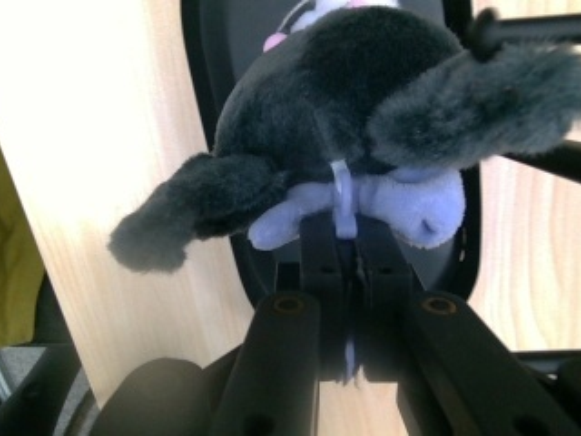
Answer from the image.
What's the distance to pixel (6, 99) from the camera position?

I'd estimate 26 cm.

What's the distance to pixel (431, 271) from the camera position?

I'd estimate 27 cm.

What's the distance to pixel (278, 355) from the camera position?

I'd estimate 6 cm.

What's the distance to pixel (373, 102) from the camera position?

I'd estimate 8 cm.

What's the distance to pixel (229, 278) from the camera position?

I'd estimate 29 cm.

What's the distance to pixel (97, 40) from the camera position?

I'd estimate 25 cm.

